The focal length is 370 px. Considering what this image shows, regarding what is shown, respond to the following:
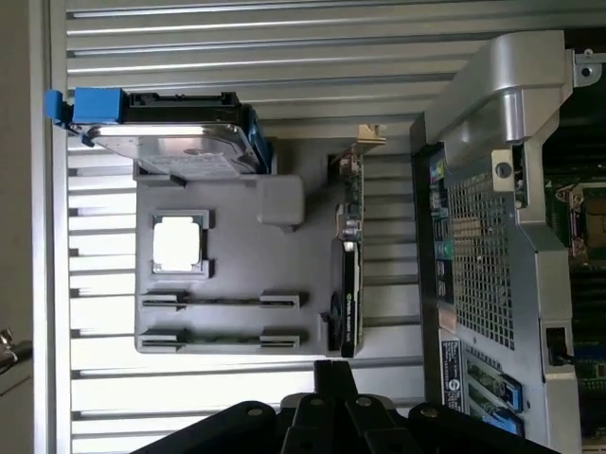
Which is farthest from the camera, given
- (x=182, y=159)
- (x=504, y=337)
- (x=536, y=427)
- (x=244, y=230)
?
(x=244, y=230)

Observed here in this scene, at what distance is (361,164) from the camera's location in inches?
11.15

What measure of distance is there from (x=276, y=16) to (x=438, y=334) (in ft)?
1.157

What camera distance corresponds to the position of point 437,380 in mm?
343

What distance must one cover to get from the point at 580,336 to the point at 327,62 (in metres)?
0.355

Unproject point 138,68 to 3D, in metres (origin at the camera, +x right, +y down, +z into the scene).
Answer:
(-0.167, -0.166, 0.377)

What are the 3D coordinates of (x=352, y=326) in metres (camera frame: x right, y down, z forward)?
(0.038, 0.072, 0.282)

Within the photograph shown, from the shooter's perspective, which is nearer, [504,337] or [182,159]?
[504,337]

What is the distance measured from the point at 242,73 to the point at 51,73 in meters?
0.199

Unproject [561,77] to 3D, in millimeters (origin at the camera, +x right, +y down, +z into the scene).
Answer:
(138, -83, 197)

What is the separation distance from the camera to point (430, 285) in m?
0.346

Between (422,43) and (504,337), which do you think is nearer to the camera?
(504,337)

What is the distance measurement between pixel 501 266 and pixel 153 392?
0.329 meters

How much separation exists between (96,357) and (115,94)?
0.274 m

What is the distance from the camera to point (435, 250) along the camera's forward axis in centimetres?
34.7

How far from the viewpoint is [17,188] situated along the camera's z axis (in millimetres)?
1291

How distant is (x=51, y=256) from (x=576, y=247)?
0.509m

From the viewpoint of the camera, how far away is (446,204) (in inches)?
12.41

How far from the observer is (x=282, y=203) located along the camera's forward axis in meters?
0.220

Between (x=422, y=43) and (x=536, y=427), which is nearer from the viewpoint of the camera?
(x=536, y=427)

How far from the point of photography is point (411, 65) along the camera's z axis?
0.373 metres

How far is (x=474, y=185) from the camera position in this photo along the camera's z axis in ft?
0.853

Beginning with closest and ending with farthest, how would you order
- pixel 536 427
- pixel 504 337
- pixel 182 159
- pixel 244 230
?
pixel 536 427
pixel 504 337
pixel 182 159
pixel 244 230
